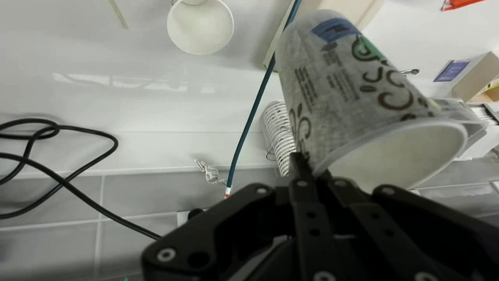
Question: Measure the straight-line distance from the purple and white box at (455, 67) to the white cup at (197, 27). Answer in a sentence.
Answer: The distance from the purple and white box at (455, 67) to the white cup at (197, 27) is 27.4 in.

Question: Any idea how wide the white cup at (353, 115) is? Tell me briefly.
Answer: In reality, the white cup at (353, 115) is 2.8 in wide.

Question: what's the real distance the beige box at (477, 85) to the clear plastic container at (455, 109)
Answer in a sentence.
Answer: A string stretched from the beige box at (477, 85) to the clear plastic container at (455, 109) would measure 3.3 in.

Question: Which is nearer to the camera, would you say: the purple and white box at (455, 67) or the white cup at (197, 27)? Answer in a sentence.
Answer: In the comparison between the purple and white box at (455, 67) and the white cup at (197, 27), the closer to the camera is the white cup.

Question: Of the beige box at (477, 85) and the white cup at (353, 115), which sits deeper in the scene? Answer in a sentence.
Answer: Comparing the beige box at (477, 85) with the white cup at (353, 115), the object at greater depth is the beige box.

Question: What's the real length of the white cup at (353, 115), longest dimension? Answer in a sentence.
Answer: Based on the photo, the length of the white cup at (353, 115) is estimated at 5.3 in.

